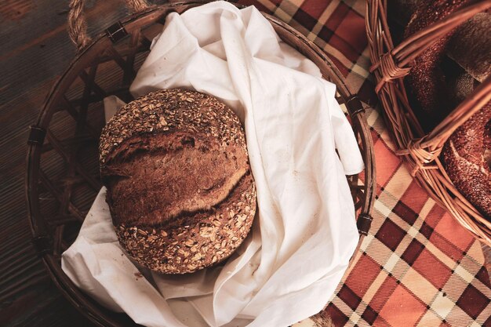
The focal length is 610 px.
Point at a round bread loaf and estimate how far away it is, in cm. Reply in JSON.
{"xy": [177, 180], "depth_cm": 67.8}
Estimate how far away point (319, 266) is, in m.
0.691
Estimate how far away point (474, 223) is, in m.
0.726
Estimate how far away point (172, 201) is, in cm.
67.5
